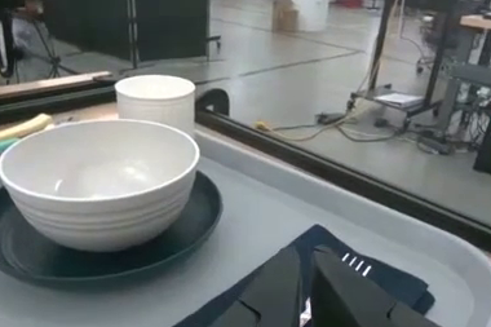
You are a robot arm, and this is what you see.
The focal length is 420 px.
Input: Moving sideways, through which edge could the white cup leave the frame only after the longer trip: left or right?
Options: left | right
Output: right
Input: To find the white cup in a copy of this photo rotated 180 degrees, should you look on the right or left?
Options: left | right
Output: right
